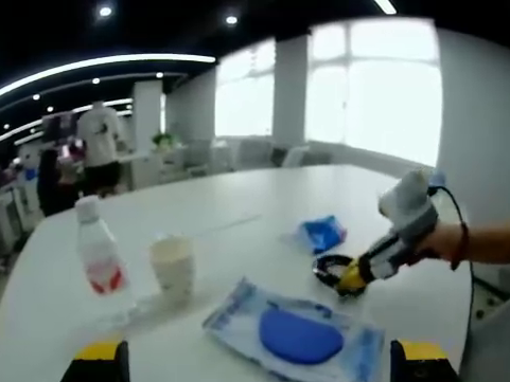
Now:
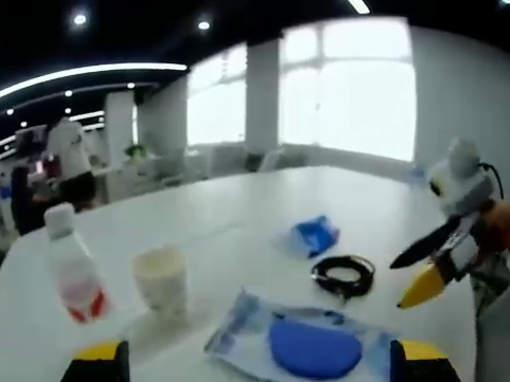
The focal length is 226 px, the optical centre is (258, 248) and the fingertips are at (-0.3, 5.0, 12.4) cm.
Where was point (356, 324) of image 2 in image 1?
[343, 319]
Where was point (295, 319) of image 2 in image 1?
[287, 308]
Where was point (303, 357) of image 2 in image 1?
[287, 342]
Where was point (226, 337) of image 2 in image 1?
[223, 317]
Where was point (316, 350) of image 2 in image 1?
[300, 338]
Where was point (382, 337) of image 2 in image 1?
[366, 333]
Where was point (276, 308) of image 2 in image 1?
[271, 297]
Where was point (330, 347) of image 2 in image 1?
[312, 337]
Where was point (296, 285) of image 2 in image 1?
[297, 278]
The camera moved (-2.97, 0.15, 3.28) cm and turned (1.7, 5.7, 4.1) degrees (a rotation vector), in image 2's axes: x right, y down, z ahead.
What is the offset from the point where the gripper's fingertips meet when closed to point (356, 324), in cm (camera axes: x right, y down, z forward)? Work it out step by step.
Match in image 1: (343, 319)
Lens distortion: too large to triangulate
Depth by eye ≈ 25.9 cm
Right of the camera ≈ 12.7 cm
Down from the camera ≈ 9.8 cm
Offset = (right, down, depth) - fingertips = (12.7, 9.8, 25.9) - (-0.3, 5.0, 12.4) = (13.0, 4.8, 13.5) cm
Is that point where the fingertips would close? no
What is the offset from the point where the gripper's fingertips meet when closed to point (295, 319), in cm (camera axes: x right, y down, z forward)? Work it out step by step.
Match in image 1: (287, 308)
Lens distortion: small
Corrected for the turn = (287, 308) rotated by (-1.7, -5.7, -4.1) degrees = (269, 313)
Disparity in x = 269 - 295 = -26 px
Pixels from centre = 269 - 258 = 11 px
Depth = (focal length · move right - pixels from centre · move ahead) / disparity = (226 · (-2.97) - 11 · 3.28) / (-26) = (-671.22 - 36.08) / (-26) = -707.3 / (-26) = 27.2 cm
Right of the camera ≈ 4.7 cm
Down from the camera ≈ 8.9 cm
Offset = (right, down, depth) - fingertips = (4.7, 8.9, 27.2) - (-0.3, 5.0, 12.4) = (5.0, 3.9, 14.8) cm
Is that point where the fingertips would close? no
